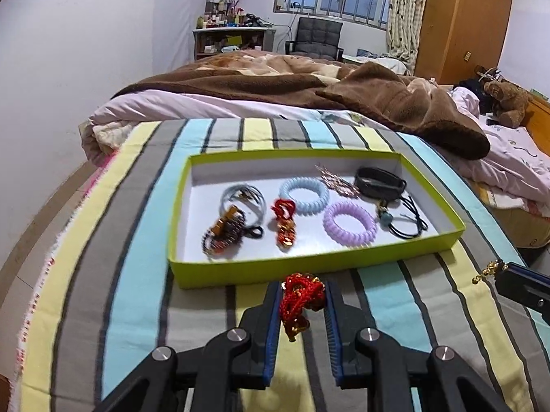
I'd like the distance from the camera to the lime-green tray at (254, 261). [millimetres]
The camera is 165 millimetres from the lime-green tray at (254, 261).

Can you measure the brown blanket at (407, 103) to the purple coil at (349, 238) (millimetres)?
They're about 588 millimetres apart.

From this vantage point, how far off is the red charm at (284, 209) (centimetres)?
It's roughly 23.2 centimetres from the lens.

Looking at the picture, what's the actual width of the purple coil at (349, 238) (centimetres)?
Maybe 5.5 centimetres.

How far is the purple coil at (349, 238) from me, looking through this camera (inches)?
That's 8.8 inches.

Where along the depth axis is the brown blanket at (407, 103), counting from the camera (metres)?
0.611 metres, roughly.

